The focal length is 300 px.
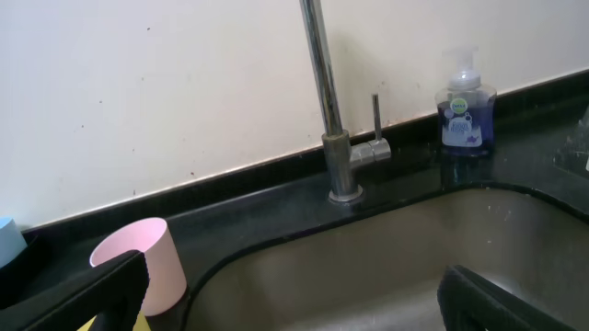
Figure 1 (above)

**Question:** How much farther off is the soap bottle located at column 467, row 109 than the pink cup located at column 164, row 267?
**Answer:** around 0.151 m

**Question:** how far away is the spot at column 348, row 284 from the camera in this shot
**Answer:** around 0.425 m

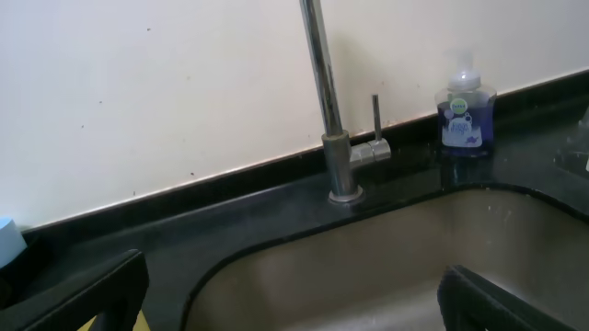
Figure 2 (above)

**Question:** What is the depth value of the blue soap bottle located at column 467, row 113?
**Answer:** around 0.472 m

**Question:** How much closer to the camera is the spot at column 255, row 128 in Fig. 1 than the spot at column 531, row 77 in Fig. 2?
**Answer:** 0.077 m

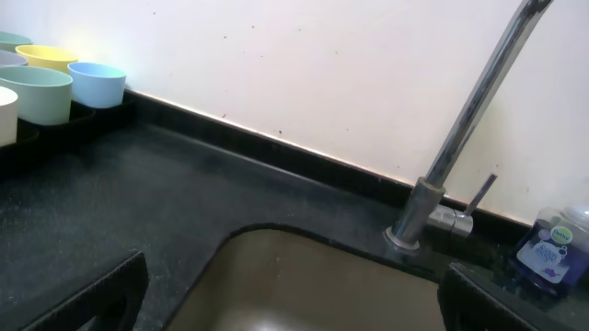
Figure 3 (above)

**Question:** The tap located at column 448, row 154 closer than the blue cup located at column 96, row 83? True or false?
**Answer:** true

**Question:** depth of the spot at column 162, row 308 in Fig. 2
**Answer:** around 0.335 m

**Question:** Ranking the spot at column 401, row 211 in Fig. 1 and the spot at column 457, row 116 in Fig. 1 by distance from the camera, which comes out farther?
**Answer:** the spot at column 457, row 116 in Fig. 1

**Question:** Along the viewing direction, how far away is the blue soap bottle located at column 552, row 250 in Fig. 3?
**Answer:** around 0.440 m

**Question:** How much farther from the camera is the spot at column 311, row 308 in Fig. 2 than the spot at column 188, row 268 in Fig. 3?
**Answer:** 0.135 m

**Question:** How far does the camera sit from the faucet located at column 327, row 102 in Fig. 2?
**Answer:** around 0.397 m

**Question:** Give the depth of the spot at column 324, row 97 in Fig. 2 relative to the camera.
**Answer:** around 0.395 m

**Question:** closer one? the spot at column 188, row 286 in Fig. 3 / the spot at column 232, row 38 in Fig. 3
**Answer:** the spot at column 188, row 286 in Fig. 3

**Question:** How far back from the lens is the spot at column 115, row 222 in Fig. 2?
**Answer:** around 0.500 m

